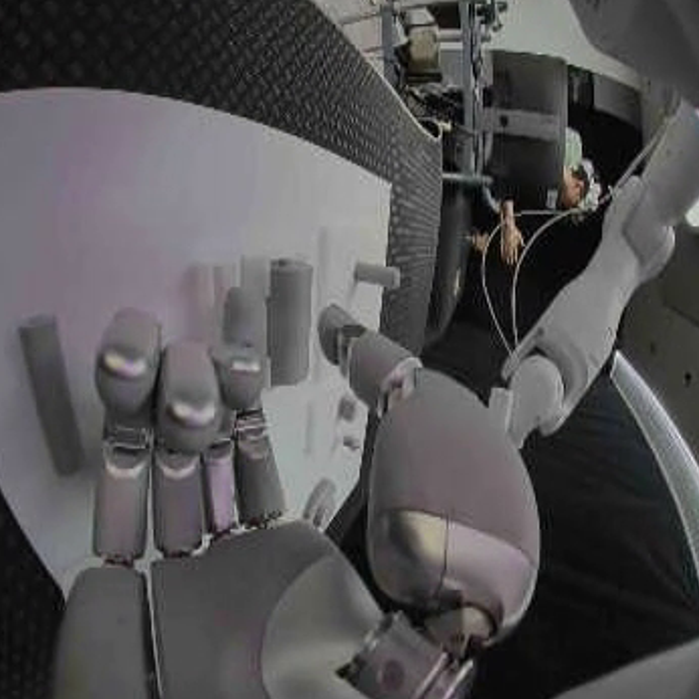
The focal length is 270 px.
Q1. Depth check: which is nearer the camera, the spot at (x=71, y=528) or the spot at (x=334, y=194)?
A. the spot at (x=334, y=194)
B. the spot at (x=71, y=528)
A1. B.

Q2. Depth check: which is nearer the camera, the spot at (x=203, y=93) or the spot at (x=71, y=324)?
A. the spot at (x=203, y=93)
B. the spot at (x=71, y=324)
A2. B.

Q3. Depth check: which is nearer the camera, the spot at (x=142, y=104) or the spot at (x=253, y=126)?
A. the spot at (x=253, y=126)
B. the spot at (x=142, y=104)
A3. B.

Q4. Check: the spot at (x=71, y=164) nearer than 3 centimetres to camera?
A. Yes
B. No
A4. B.

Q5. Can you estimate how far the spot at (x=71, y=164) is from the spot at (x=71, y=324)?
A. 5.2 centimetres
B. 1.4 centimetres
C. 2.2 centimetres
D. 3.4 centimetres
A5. A.

